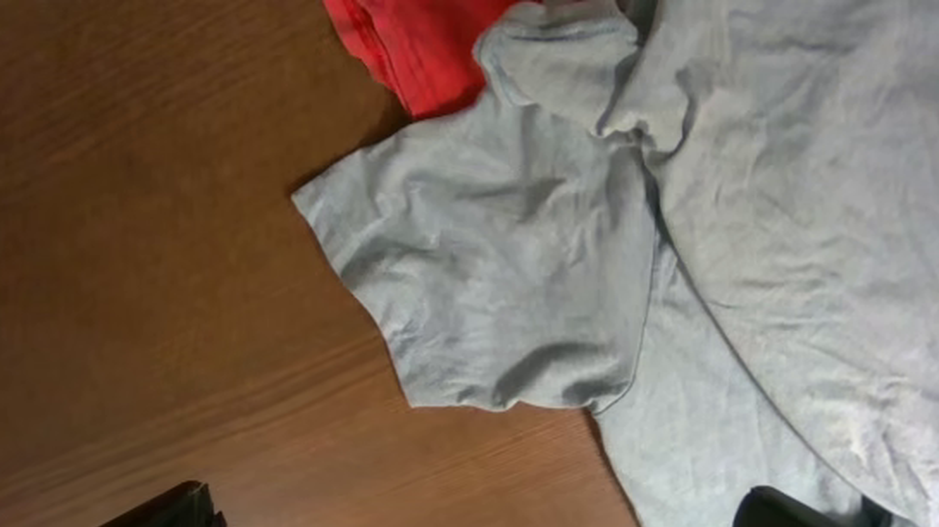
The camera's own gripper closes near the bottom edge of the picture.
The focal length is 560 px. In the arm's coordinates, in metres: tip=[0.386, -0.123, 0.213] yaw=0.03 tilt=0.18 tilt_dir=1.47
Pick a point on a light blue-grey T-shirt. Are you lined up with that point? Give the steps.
Light blue-grey T-shirt: at (757, 224)
Going straight down, the gripper lands at: (468, 272)
Offset right in the picture ≈ 0.149 m
Offset up in the picture ≈ 0.028 m
Picture right, in the arm's axes = (cos(yaw), sin(yaw)) = (cos(0.03), sin(0.03)) = (1.000, 0.030)
Picture up, in the arm's axes = (-sin(yaw), cos(yaw)) = (-0.030, 1.000)
Move = offset right · picture right + offset up · picture up = 0.149 · (1.000, 0.030) + 0.028 · (-0.030, 1.000) = (0.148, 0.032) m
Goal = tip + move = (0.386, -0.123) + (0.148, 0.032) = (0.534, -0.091) m
Length of the move = √(0.148² + 0.032²) = 0.151 m
Lined up (within 0.02 m)? 0.151 ≥ 0.02, so no
